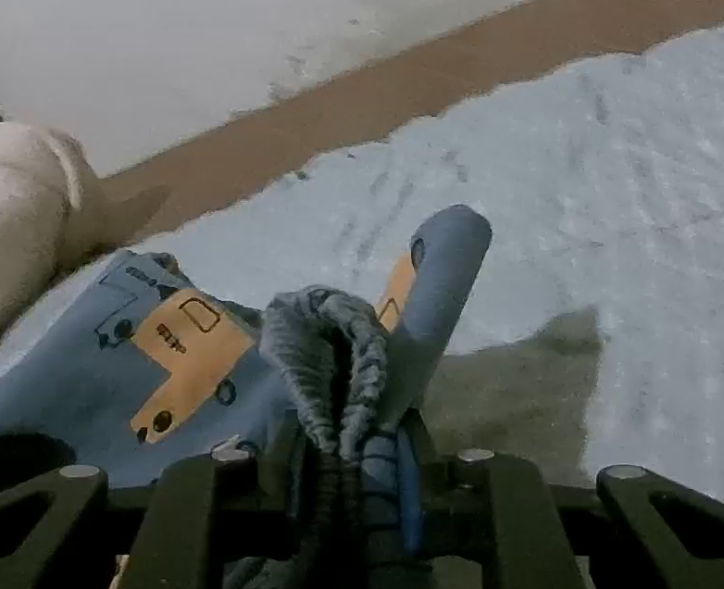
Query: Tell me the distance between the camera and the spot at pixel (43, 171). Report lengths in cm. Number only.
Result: 95.9
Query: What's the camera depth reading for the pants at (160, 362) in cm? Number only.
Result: 24.3
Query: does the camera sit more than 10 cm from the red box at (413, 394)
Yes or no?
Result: Not in view
